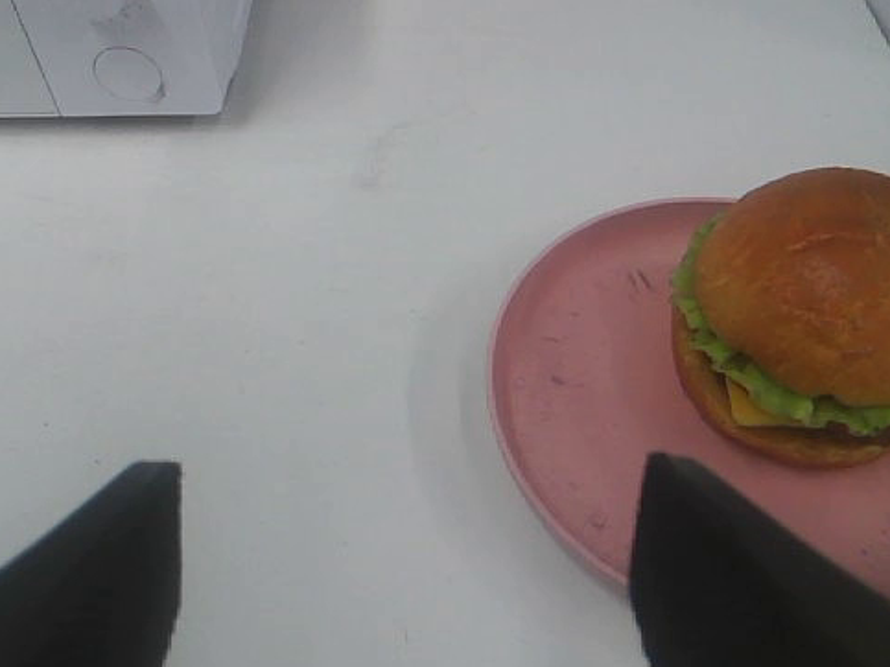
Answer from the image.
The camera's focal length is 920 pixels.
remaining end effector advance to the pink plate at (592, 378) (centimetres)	26.8
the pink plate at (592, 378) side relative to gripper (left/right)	right
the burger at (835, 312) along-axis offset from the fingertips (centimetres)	19.3
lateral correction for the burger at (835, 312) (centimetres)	right: 15.2
